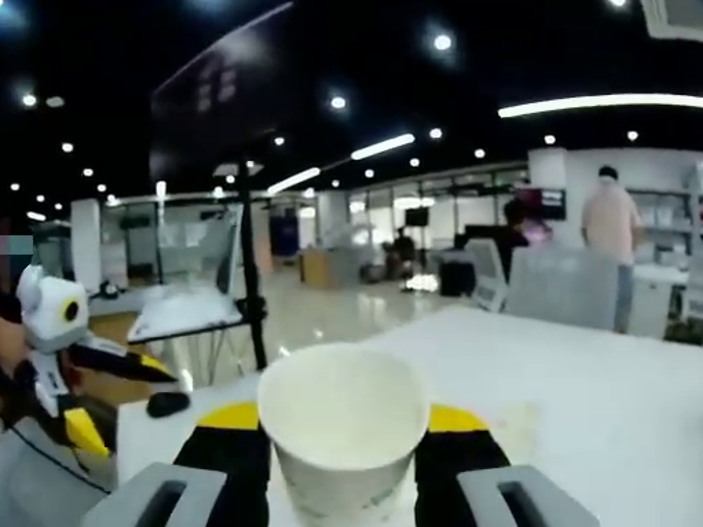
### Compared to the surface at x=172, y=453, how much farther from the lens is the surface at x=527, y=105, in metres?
2.22 meters farther.

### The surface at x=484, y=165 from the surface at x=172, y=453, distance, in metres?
About 6.34 meters.

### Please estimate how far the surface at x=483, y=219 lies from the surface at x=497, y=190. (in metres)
0.68 meters or so.

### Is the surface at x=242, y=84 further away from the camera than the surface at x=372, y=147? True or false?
false

